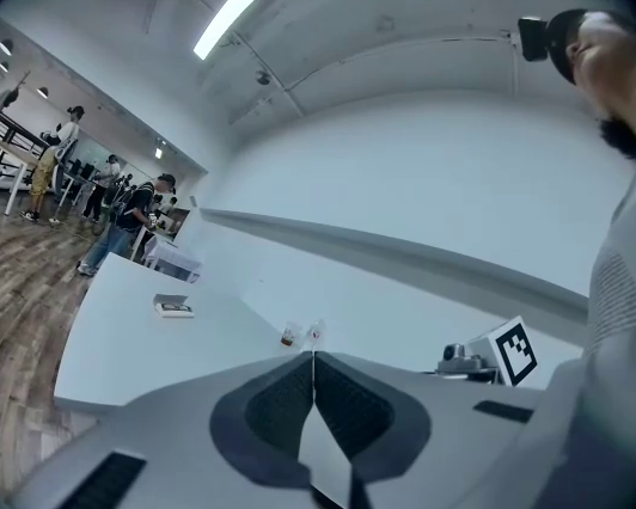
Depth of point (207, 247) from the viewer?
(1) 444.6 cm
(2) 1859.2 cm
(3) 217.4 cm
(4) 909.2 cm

(3)

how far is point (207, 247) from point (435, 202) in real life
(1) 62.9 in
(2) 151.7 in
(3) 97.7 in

(3)

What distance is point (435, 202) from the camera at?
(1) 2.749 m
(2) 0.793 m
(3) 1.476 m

(2)

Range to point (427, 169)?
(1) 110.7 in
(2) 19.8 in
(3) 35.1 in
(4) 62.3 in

(3)

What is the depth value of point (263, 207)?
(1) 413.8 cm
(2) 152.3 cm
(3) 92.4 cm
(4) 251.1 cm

(2)

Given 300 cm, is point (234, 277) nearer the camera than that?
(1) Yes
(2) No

(1)

